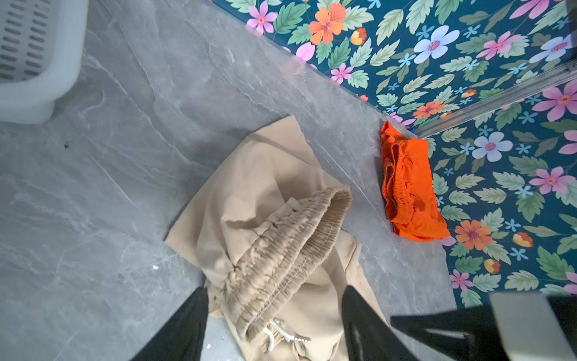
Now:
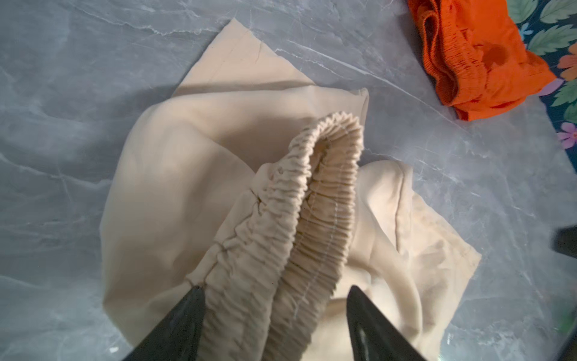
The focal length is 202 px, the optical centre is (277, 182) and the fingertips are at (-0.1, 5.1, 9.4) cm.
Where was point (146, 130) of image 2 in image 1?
[250, 151]
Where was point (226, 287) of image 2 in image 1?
[276, 239]
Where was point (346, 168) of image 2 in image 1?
[339, 212]
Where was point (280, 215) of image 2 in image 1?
[311, 217]
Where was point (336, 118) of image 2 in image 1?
[344, 189]
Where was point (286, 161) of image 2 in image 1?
[316, 197]
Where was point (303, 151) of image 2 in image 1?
[328, 195]
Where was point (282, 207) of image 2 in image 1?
[312, 214]
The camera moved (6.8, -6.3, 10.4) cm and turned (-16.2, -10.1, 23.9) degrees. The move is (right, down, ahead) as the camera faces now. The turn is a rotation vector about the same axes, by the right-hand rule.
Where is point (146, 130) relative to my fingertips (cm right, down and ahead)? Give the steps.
Match in image 1: (250, 151)
Lens distortion: small
With the camera's turn undone = (250, 151) rotated by (16.2, 10.1, -23.9) degrees = (261, 98)
Shift in x = 261 - 146 = 115 px
Pixels from centre = 261 - 277 = -16 px
Depth = (focal length · move right - pixels from centre · move ahead) / shift = (202 · 6.8 - (-16) · 10.4) / 115 = (1373.6 - (-166.4)) / 115 = 1540 / 115 = 13.4 cm
Right of the camera ≈ -8.7 cm
Down from the camera ≈ -3.2 cm
From the fingertips = (right, down, depth) - fingertips = (-8.7, -3.2, 13.4) - (-0.1, 5.1, 9.4) = (-8.6, -8.3, 4.0) cm
Between the fingers? no
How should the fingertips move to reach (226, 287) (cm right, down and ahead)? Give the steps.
Match in image 1: (276, 239)
Lens distortion: small
With the camera's turn undone = (276, 239) rotated by (16.2, 10.1, -23.9) degrees = (322, 171)
Shift in y = 171 - 287 = -116 px
Pixels from centre = 171 - 182 = -11 px
Depth = (focal length · move down - pixels from centre · move ahead) / shift = (202 · (-6.3) - (-11) · 10.4) / (-116) = (-1272.6 - (-114.4)) / (-116) = -1158.2 / (-116) = 10.0 cm
Right of the camera ≈ -2.5 cm
Down from the camera ≈ 4.9 cm
From the fingertips = (right, down, depth) - fingertips = (-2.5, 4.9, 10.0) - (-0.1, 5.1, 9.4) = (-2.4, -0.2, 0.6) cm
Between the fingers? maybe
